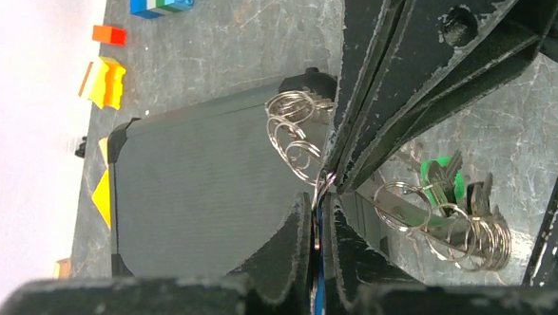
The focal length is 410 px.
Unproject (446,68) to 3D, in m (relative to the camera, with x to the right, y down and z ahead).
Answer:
(0.038, -0.020, 0.090)

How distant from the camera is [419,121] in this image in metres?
0.14

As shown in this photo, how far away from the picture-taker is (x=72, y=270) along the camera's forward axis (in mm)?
805

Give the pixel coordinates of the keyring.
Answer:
(321, 189)

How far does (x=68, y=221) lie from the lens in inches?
32.07

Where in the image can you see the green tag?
[458, 189]

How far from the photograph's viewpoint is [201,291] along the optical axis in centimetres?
3.4

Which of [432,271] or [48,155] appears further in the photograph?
[48,155]

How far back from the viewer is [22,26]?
660mm

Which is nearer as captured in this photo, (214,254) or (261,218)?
(261,218)

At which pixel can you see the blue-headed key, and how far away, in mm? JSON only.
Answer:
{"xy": [319, 247], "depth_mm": 97}

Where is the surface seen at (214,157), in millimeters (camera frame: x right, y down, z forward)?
(-65, 0, 432)

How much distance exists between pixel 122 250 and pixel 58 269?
0.40 metres

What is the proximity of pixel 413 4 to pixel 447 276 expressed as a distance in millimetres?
366

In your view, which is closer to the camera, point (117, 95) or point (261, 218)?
point (261, 218)

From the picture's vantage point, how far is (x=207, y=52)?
1.876 ft

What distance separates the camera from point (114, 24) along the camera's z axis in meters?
0.70

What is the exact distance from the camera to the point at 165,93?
627mm

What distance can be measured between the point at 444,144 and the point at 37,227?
2.341ft

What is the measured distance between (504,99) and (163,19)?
0.49 metres
